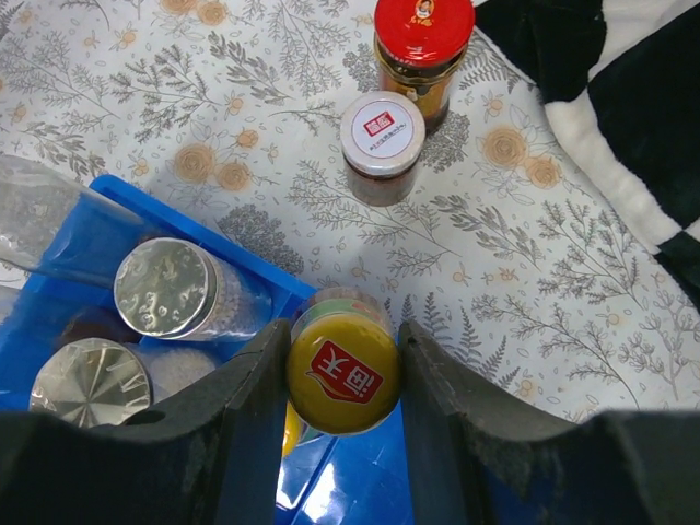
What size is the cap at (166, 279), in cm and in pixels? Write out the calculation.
True size ~ 5.7 cm
Edge pixels: (153, 335), (177, 239)
Size in the image = sqrt((177 - 153)**2 + (335 - 239)**2) = 99 px
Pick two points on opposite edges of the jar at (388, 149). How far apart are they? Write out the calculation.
True size ~ 5.5 cm
Edge pixels: (342, 149), (420, 149)
Size in the image = 420 - 342 = 78 px
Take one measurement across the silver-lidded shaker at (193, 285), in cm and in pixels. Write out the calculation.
True size ~ 5.5 cm
Edge pixels: (191, 339), (195, 245)
Size in the image = sqrt((195 - 191)**2 + (339 - 245)**2) = 94 px
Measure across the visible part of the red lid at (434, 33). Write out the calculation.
True size ~ 6.0 cm
Edge pixels: (377, 33), (470, 33)
Size in the image = 470 - 377 = 93 px
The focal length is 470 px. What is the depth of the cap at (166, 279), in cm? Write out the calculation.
Depth = focal length * true size / size in the image = 470 * 5.7 / 99 = 27.1 cm
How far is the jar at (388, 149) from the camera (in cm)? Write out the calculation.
Depth = focal length * true size / size in the image = 470 * 5.5 / 78 = 33.1 cm
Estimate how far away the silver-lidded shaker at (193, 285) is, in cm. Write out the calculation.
Depth = focal length * true size / size in the image = 470 * 5.5 / 94 = 27.5 cm
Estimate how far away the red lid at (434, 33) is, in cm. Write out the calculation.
Depth = focal length * true size / size in the image = 470 * 6.0 / 93 = 30.3 cm
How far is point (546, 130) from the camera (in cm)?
43.1
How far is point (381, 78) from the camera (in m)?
0.363
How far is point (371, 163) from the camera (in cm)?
33.6
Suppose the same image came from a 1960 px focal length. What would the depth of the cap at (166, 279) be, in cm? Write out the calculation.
Depth = focal length * true size / size in the image = 1960 * 5.7 / 99 = 112.8 cm
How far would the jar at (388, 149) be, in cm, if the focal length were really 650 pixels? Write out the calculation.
Depth = focal length * true size / size in the image = 650 * 5.5 / 78 = 45.8 cm
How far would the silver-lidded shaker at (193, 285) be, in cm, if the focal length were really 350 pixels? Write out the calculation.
Depth = focal length * true size / size in the image = 350 * 5.5 / 94 = 20.5 cm
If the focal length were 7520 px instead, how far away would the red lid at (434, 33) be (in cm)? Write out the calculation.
Depth = focal length * true size / size in the image = 7520 * 6.0 / 93 = 485.2 cm
